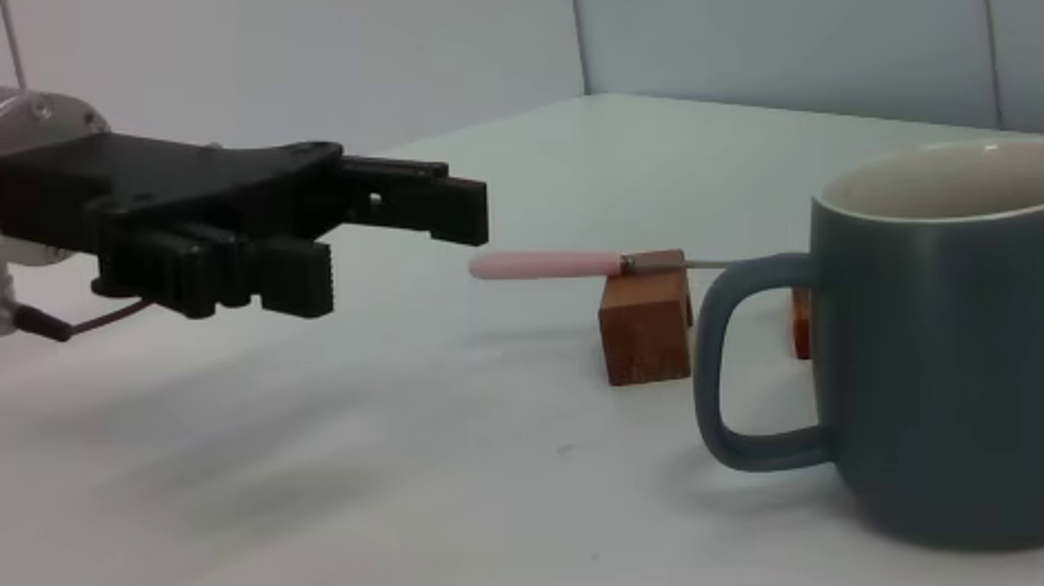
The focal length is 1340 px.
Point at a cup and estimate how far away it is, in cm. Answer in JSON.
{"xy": [991, 367], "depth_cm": 32.7}
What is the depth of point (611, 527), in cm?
38.2
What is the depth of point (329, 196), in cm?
43.6
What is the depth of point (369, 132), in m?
0.957
